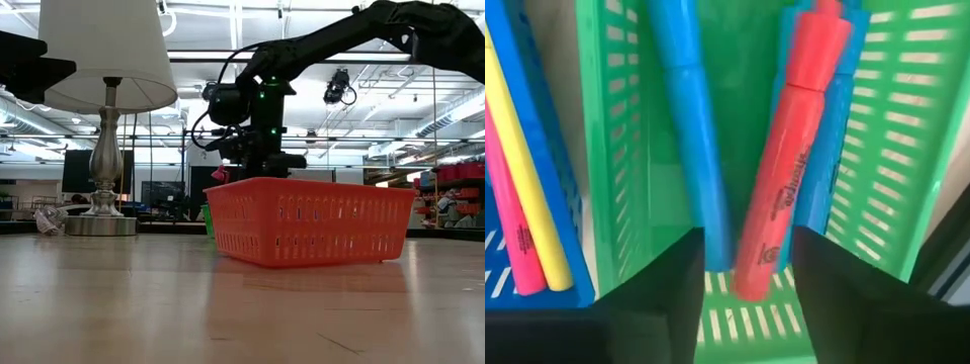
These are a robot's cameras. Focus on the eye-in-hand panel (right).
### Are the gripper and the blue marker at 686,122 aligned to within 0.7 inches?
nope

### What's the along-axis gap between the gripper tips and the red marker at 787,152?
It's 0.02 metres.

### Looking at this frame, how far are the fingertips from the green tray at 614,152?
About 0.05 metres.

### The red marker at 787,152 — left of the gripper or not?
nope

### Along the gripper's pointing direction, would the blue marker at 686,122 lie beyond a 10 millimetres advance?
yep

